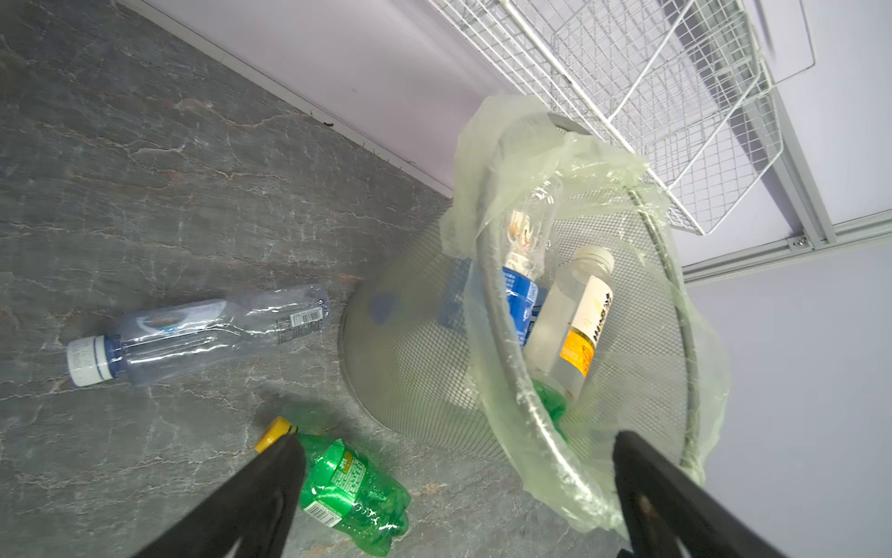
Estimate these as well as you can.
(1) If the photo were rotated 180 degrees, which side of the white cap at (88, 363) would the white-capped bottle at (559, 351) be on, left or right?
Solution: left
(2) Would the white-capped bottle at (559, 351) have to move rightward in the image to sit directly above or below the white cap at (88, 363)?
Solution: no
